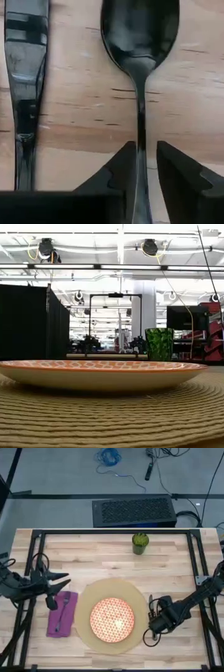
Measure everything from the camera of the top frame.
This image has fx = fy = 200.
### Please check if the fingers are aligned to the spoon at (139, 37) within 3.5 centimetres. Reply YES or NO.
NO.

